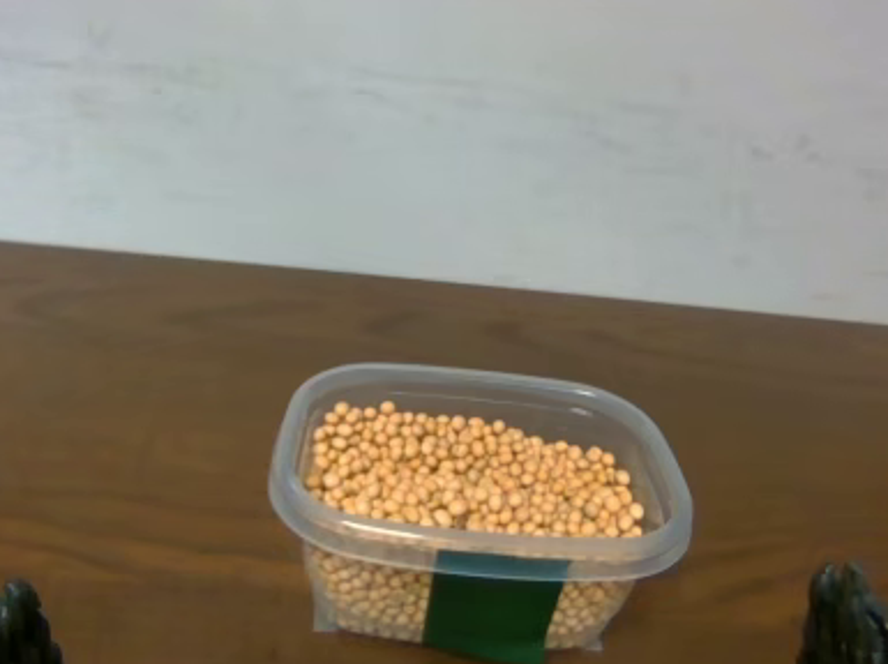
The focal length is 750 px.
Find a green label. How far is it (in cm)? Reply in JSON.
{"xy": [490, 614], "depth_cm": 27.7}
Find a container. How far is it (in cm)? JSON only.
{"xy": [381, 563], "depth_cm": 26.3}
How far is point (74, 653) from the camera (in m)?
0.282
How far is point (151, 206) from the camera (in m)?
0.586
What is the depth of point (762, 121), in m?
0.563
